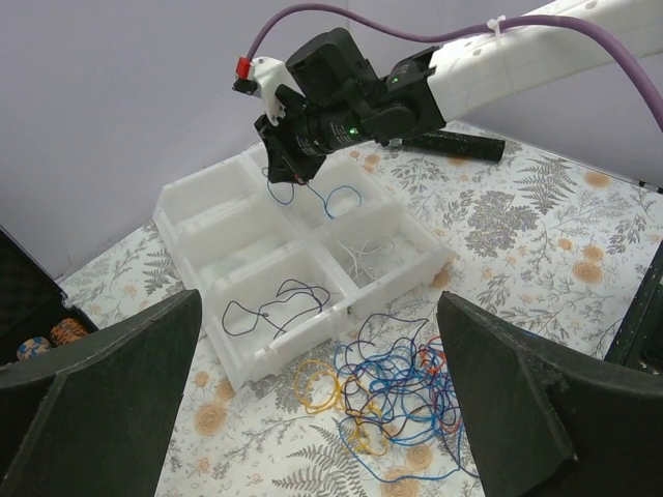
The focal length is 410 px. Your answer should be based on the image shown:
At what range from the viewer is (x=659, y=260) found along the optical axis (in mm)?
592

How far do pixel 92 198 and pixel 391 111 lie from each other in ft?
1.695

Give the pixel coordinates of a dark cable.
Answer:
(275, 305)

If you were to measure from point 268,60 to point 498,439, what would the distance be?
479 mm

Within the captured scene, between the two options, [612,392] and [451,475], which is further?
[451,475]

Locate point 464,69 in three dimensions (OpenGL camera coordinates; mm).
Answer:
(127, 164, -363)

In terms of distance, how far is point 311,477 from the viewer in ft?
1.483

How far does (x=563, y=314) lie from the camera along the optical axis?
1.807 feet

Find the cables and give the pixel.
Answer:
[414, 383]

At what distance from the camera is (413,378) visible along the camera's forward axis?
512 mm

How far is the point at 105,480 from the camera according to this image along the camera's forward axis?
0.280ft

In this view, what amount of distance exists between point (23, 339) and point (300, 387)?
0.393 metres

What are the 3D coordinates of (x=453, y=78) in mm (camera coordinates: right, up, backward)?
(119, 160, -371)

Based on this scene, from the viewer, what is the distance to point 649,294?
54.8cm

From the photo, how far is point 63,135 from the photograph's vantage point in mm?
582

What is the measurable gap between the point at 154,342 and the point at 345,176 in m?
0.610

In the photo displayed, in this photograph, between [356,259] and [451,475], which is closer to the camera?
[451,475]

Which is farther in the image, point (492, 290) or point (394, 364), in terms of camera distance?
point (492, 290)

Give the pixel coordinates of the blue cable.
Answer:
(278,192)

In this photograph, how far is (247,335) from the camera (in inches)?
22.25
